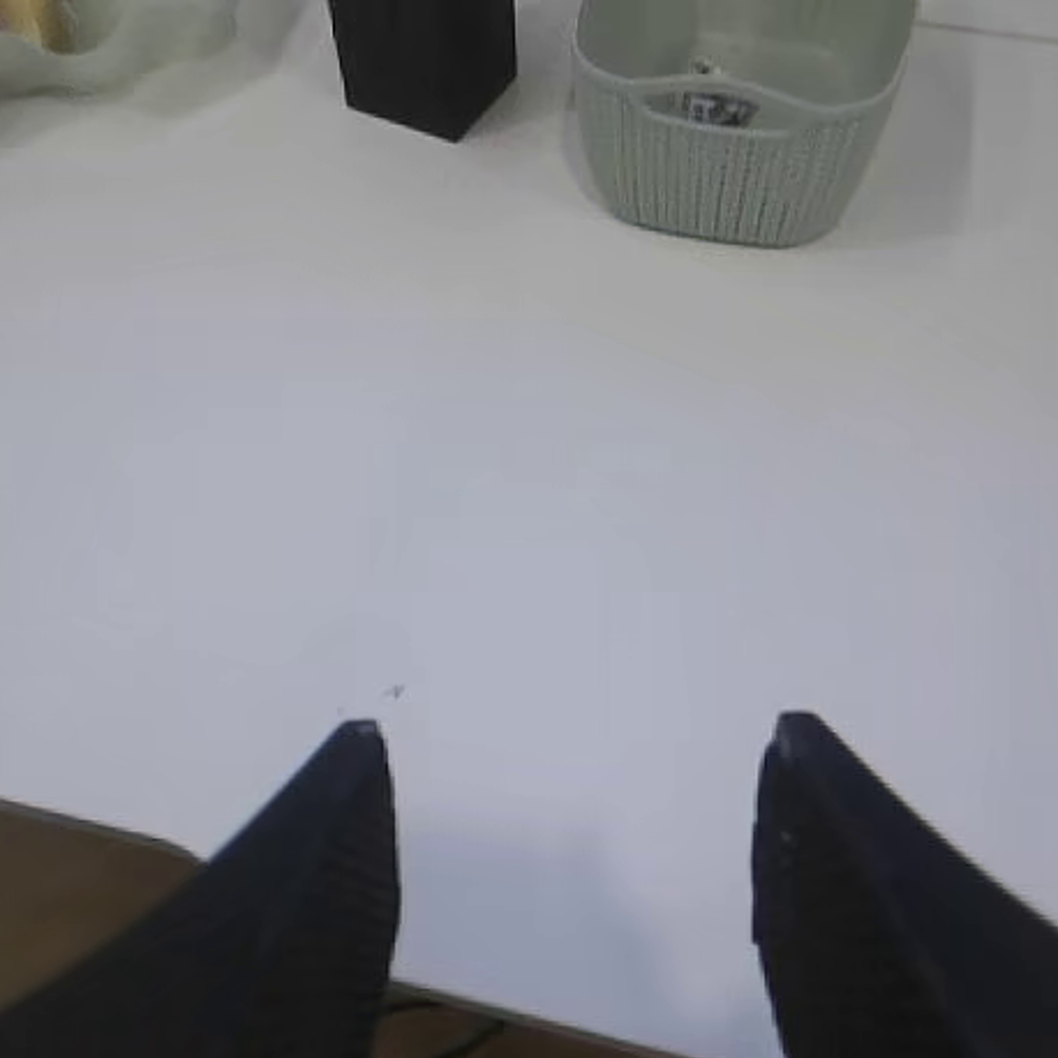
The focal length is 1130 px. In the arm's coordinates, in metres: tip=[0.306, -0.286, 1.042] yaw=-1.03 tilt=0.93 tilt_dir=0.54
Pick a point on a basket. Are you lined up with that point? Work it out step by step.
Basket: at (740, 174)
Going straight down, the gripper lands at: (559, 1004)
Error right in the image ≈ 0.085 m
Error up in the image ≈ 0.344 m
Image right, in the arm's axes = (cos(yaw), sin(yaw)) = (cos(-1.03), sin(-1.03)) = (0.515, -0.857)
Image up, in the arm's axes = (-sin(yaw), cos(yaw)) = (0.857, 0.515)
Move = error right × image right + error up × image up = 0.085 × (0.515, -0.857) + 0.344 × (0.857, 0.515) = (0.339, 0.104) m
New position = tip + move = (0.306, -0.286) + (0.339, 0.104) = (0.645, -0.182) m
Distance to move = √(0.339² + 0.104²) = 0.355 m
Lined up (within 0.02 m)? 0.355 ≥ 0.02, so no
